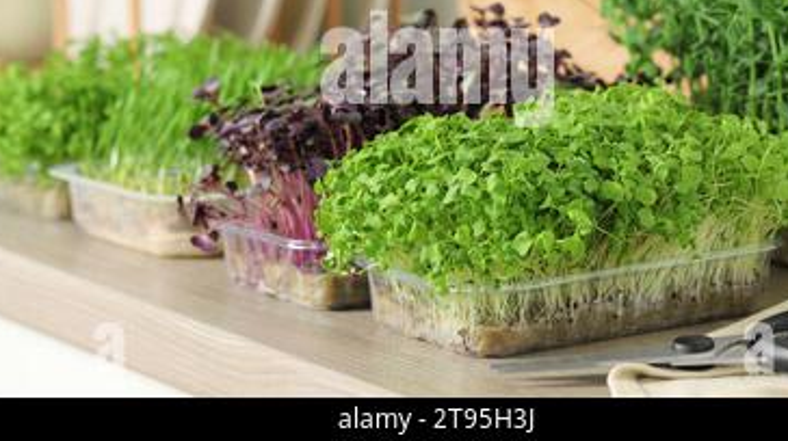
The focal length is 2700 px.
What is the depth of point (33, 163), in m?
1.413
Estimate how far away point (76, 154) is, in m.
1.404
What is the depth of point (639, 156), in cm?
112.3
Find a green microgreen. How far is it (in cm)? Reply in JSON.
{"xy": [563, 191], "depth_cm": 109.4}
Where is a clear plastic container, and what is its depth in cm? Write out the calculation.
Position in the image: (570, 305)
Opposite edges: (379, 318), (765, 279)
Span in pixels = sqrt((765 - 379)^2 + (318 - 279)^2) = 388 px
Real span ≈ 16.4 cm
Depth = focal length * real span / span in pixels = 2700 * 16.4 / 388 = 114.1 cm
